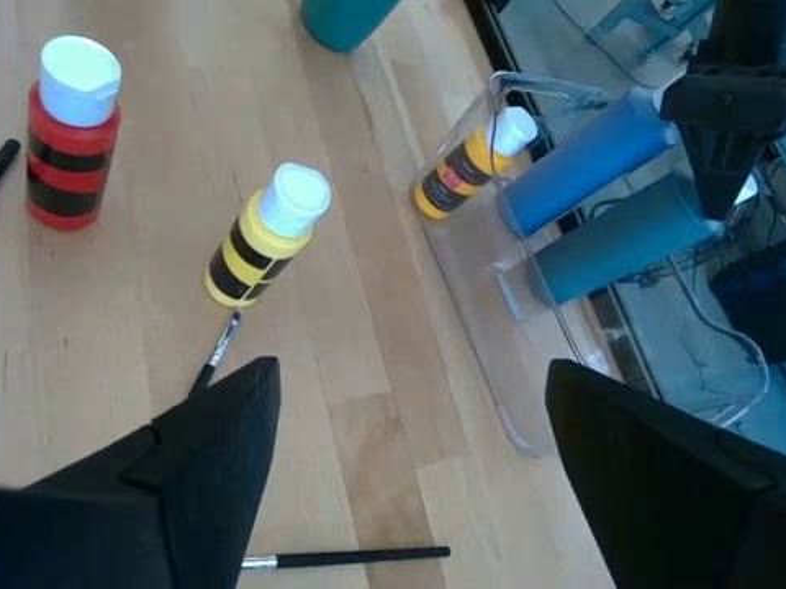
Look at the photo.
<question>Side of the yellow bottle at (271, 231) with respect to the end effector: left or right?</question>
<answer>The answer is left.</answer>
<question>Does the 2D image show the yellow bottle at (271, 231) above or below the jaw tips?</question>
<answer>The yellow bottle at (271, 231) appears above the jaw tips in the 2D image.</answer>
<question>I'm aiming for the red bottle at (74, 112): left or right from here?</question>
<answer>Left for the red bottle at (74, 112).</answer>
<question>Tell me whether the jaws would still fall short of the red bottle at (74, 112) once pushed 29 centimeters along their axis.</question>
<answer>no</answer>
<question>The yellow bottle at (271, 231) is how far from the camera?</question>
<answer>Looks like 23.9 centimeters.</answer>
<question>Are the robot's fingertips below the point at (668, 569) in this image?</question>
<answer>No.</answer>
